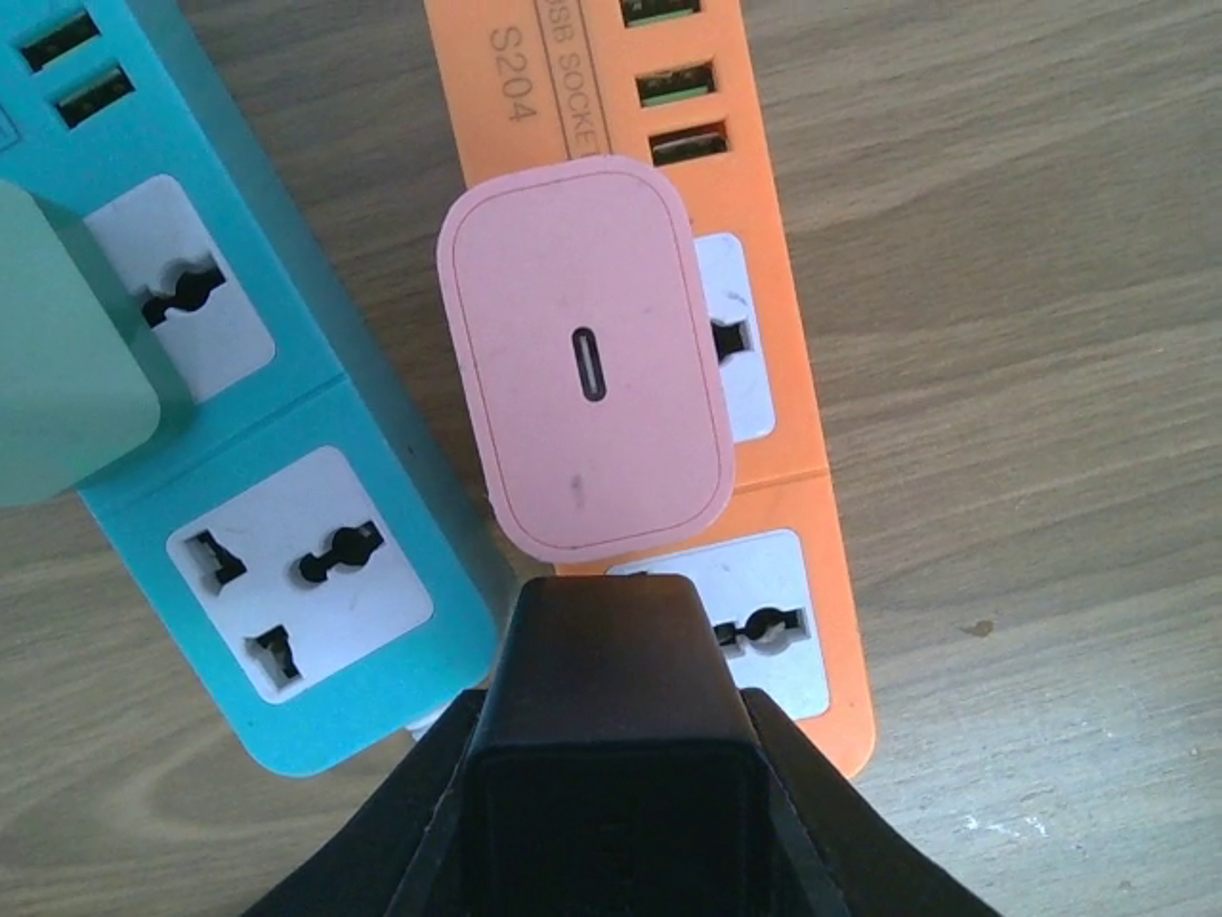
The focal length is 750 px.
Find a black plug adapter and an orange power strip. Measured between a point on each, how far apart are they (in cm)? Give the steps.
Black plug adapter: pixel (617, 774), depth ≈ 6.9 cm
Orange power strip: pixel (554, 81), depth ≈ 11.7 cm
Gap across the image ≈ 9.0 cm
Depth gap = 11.7 - 6.9 = 4.8 cm
Distance = sqrt(gap across the image^2 + depth gap^2) = sqrt(9.0^2 + 4.8^2) = 10.2 cm
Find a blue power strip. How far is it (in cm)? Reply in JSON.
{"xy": [302, 539], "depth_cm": 12.4}
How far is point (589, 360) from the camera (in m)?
0.08
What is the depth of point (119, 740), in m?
0.16
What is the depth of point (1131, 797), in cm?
16.7
